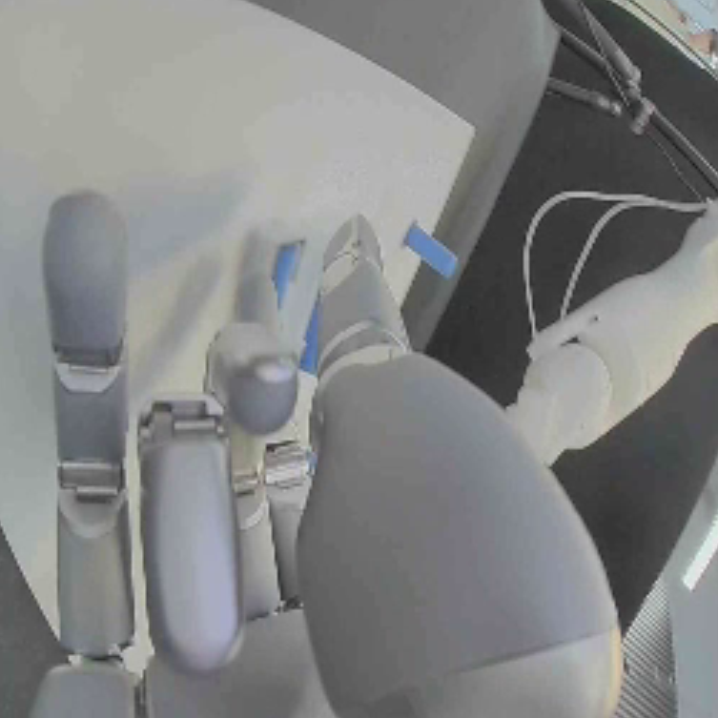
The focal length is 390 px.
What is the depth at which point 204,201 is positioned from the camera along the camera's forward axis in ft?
0.37

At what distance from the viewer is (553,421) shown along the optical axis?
350mm

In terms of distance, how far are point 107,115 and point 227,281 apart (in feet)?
0.24

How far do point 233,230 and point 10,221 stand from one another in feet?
0.26

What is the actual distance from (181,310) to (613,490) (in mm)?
1255

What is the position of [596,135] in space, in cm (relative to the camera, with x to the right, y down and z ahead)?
(46.2, -34.8, 62.3)

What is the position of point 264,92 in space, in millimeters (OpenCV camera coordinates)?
(-30, -70, 112)

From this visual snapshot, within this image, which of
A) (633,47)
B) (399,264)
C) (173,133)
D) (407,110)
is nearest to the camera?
(173,133)

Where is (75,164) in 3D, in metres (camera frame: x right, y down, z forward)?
(-0.066, -0.037, 0.071)

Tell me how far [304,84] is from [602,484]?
122.6 centimetres

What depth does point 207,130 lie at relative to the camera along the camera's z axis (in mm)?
101

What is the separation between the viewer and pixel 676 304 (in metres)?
0.35

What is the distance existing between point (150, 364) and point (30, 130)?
0.08 metres

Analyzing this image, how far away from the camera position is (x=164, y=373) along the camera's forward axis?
134 mm

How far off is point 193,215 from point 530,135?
75.8cm

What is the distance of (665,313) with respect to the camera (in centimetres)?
34.8

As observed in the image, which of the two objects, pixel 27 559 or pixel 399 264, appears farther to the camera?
pixel 399 264

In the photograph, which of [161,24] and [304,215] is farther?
[304,215]

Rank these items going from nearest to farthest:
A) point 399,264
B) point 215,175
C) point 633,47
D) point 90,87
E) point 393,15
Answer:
point 90,87 → point 215,175 → point 393,15 → point 399,264 → point 633,47

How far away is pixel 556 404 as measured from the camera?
348 mm

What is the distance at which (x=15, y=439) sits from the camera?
0.08 m

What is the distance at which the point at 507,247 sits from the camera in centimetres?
76.1

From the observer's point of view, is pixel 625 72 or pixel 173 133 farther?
pixel 625 72
